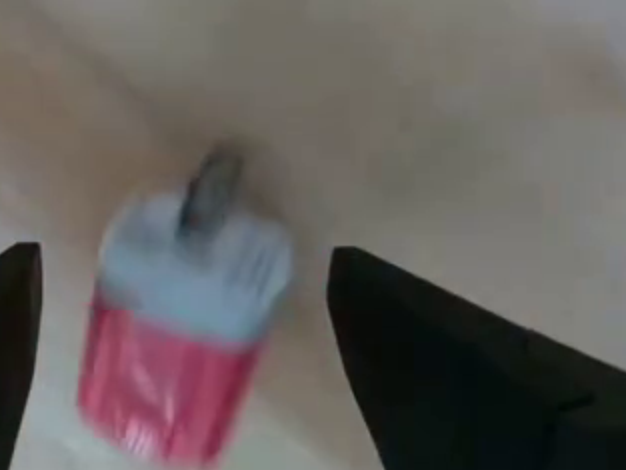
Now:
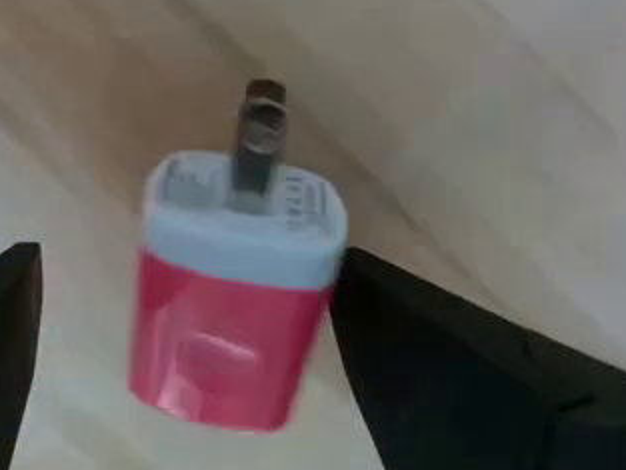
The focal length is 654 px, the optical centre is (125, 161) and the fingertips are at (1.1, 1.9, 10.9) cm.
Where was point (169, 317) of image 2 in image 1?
[119, 353]
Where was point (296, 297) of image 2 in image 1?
[233, 340]
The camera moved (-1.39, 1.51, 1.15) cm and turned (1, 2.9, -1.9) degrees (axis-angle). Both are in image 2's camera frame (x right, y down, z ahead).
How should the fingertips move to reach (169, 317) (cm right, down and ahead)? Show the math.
Same point in image 1: (119, 353)
Lens distortion: small
Without the rotation = (119, 353) rotated by (-1, -2.9, 1.9) degrees = (79, 365)
Shift in x = 79 - 169 = -90 px
Pixels from centre = 79 - 125 = -46 px
Depth = (focal length * move right - pixels from centre * move ahead) / shift = (654 * (-1.39) - (-46) * 1.15) / (-90) = (-909.06 - (-52.9)) / (-90) = -856.16 / (-90) = 9.5 cm
Right of the camera = (x - centre x) * depth / focal length = (169 - 125) * 9.5 / 654 = 0.6 cm
Down from the camera = (y - centre y) * depth / focal length = (317 - 161) * 9.5 / 654 = 2.3 cm
From the fingertips = (right, down, depth) - fingertips = (0.6, 2.3, 9.5) - (1.1, 1.9, 10.9) = (-0.5, 0.4, -1.4) cm
Between the fingers? yes
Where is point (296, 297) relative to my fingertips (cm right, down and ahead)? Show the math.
Same point in image 1: (233, 340)
Lens distortion: small
Without the rotation = (233, 340) rotated by (-1, -2.9, 1.9) degrees = (194, 354)
Shift in x = 194 - 296 = -102 px
Pixels from centre = 194 - 125 = 69 px
Depth = (focal length * move right - pixels from centre * move ahead) / shift = (654 * (-1.39) - 69 * 1.15) / (-102) = (-909.06 - 79.35) / (-102) = -988.41 / (-102) = 9.7 cm
Right of the camera = (x - centre x) * depth / focal length = (296 - 125) * 9.7 / 654 = 2.5 cm
Down from the camera = (y - centre y) * depth / focal length = (297 - 161) * 9.7 / 654 = 2.0 cm
From the fingertips = (right, down, depth) - fingertips = (2.5, 2.0, 9.7) - (1.1, 1.9, 10.9) = (1.4, 0.1, -1.2) cm
Between the fingers? yes
